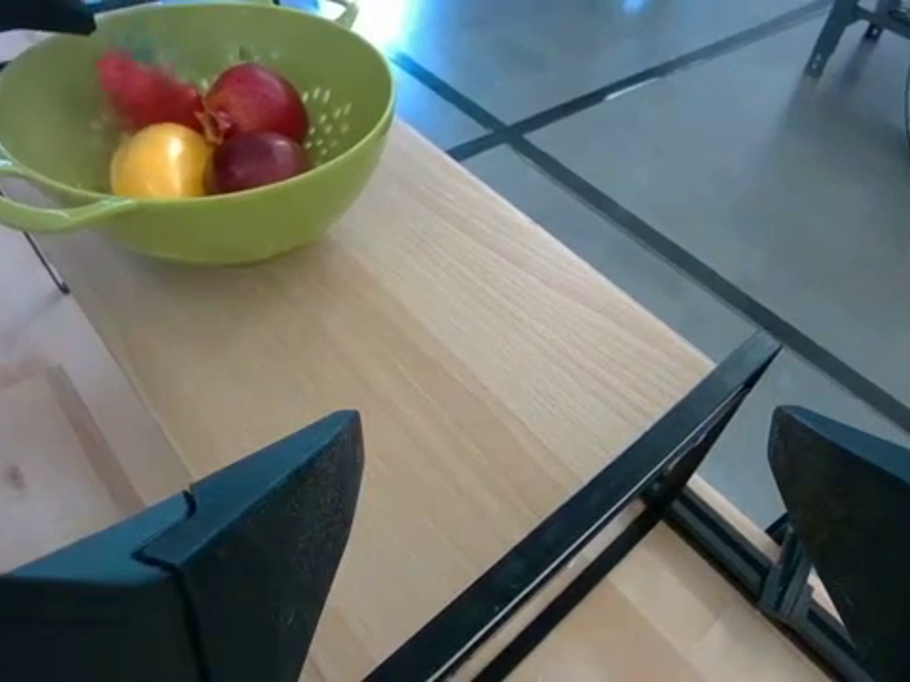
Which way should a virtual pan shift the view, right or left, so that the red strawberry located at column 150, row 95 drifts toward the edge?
right
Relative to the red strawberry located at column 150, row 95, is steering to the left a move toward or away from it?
toward
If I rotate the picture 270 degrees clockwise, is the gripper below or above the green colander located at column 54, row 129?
above
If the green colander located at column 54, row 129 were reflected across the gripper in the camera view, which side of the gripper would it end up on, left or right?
right
